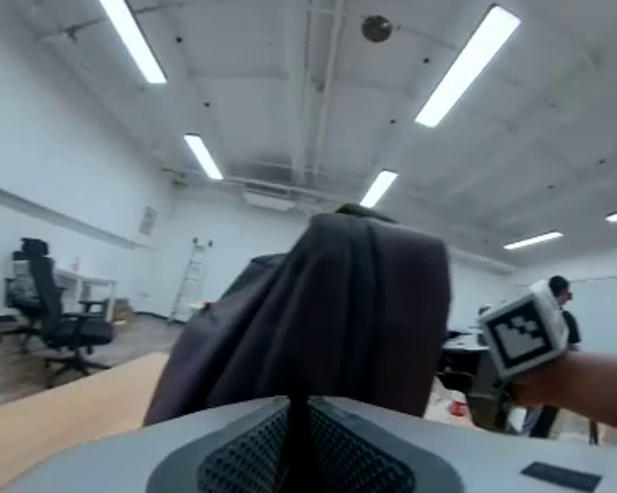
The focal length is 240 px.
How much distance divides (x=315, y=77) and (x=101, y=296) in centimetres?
441.7

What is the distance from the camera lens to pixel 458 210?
4878mm

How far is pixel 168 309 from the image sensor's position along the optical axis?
4577mm

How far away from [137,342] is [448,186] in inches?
223.97

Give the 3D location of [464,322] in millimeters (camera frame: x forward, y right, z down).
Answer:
(4541, 3300, 1529)

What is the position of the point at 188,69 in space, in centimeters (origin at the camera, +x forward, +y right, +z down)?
(257.2, -144.0, -222.8)

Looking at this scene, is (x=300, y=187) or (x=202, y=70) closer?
(x=202, y=70)

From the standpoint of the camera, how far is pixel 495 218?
474.7 centimetres

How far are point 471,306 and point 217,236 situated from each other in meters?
5.560

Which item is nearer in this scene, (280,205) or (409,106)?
(409,106)

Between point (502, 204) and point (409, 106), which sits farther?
point (502, 204)

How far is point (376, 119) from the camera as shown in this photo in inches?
125.97

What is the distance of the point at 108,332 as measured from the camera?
1.584 meters

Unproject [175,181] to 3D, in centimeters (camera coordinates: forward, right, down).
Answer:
(513.0, -297.2, -152.6)

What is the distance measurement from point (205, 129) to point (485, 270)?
6.136 meters

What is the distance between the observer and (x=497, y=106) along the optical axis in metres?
2.420

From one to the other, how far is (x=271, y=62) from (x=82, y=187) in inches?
117.99

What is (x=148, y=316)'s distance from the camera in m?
4.549

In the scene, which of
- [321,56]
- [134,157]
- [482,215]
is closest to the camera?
[321,56]

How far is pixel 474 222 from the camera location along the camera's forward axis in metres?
4.808

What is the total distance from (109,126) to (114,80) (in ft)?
2.540

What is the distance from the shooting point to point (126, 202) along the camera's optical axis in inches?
146.67

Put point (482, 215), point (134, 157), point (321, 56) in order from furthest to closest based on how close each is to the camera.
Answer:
point (482, 215) > point (134, 157) > point (321, 56)
